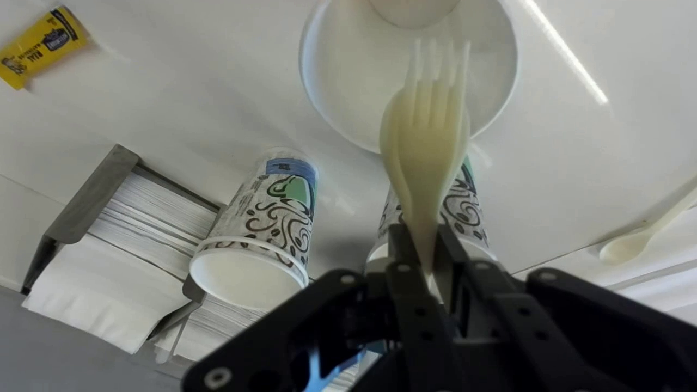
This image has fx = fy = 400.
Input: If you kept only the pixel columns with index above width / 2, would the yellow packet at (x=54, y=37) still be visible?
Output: no
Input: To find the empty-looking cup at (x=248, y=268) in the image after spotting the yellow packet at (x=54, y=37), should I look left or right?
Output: right
